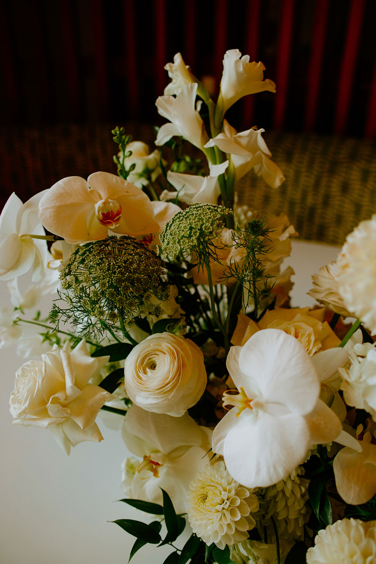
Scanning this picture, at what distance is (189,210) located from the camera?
37cm

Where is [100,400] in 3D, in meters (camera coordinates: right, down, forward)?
(-0.07, 0.10, 0.38)

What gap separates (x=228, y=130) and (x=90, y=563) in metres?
0.47

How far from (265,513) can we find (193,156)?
1.38 m

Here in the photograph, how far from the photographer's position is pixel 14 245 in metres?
0.43

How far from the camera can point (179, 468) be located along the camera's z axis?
1.51 ft

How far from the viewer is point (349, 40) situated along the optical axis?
1.59m

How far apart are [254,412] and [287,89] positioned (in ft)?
5.43

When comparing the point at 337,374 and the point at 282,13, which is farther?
the point at 282,13

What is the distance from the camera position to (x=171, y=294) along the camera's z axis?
0.43 metres

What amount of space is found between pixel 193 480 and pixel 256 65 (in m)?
0.41

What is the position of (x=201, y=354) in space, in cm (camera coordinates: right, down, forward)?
(1, 6, 40)

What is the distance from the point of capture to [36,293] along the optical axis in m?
0.52

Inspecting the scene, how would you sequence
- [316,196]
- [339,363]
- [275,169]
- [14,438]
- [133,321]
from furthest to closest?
[316,196] → [14,438] → [275,169] → [133,321] → [339,363]

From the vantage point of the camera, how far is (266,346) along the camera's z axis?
306 millimetres

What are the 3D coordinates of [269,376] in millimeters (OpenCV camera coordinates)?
(54, 63, 302)

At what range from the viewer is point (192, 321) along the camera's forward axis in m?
0.52

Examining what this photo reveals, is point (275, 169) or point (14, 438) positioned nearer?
point (275, 169)

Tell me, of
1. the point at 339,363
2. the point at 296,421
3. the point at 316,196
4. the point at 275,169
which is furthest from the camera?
the point at 316,196

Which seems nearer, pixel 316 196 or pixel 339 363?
pixel 339 363

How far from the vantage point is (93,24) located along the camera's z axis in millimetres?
1757

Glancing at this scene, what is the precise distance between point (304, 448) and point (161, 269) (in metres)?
0.18

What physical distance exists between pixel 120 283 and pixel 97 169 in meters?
1.39
